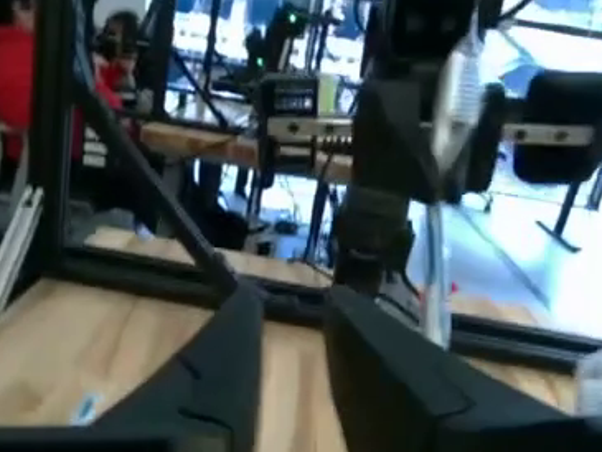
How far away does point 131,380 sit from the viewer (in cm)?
45.7

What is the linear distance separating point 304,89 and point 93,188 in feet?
4.921

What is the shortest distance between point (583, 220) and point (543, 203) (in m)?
0.332

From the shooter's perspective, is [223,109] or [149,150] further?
[223,109]

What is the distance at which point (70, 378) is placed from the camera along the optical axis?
0.440 m

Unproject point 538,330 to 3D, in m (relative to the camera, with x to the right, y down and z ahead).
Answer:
(0.280, 0.124, 0.666)

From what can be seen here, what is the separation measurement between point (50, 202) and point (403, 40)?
43.9 centimetres

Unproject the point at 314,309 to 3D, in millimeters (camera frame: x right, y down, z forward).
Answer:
(13, 94, 614)

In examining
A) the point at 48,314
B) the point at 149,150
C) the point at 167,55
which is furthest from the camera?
the point at 167,55

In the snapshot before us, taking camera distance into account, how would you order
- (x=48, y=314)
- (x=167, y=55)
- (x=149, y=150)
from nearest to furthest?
(x=48, y=314) < (x=149, y=150) < (x=167, y=55)

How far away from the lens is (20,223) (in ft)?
1.776

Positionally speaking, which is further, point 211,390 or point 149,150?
point 149,150

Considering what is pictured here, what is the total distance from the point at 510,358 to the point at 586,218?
4368 mm

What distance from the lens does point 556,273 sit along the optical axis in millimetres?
3356

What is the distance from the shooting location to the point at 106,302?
56.7cm

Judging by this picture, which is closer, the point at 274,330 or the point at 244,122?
the point at 274,330

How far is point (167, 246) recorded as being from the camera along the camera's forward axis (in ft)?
2.343

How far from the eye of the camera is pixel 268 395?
47.9 centimetres

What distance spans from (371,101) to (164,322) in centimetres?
37.5

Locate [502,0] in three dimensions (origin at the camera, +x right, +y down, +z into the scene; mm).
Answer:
(95, -108, 264)

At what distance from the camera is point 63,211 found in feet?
1.891

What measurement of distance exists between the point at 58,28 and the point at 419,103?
0.412m

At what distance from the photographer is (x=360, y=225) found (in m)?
0.587
